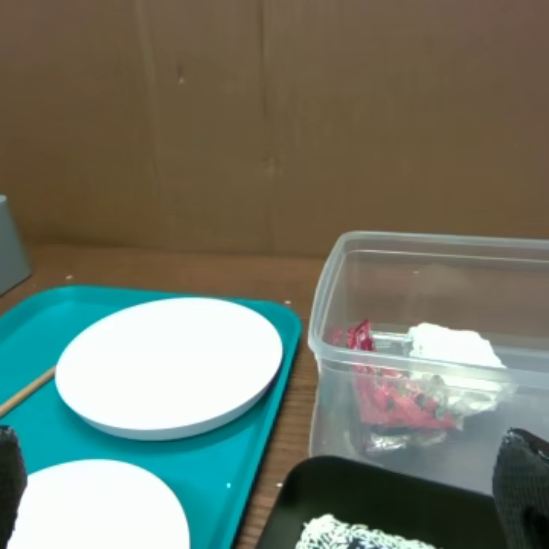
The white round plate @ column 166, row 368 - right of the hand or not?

no

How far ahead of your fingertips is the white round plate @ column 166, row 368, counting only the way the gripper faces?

approx. 27.5cm

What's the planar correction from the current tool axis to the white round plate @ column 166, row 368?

7.7cm to the left, then 17.6cm down

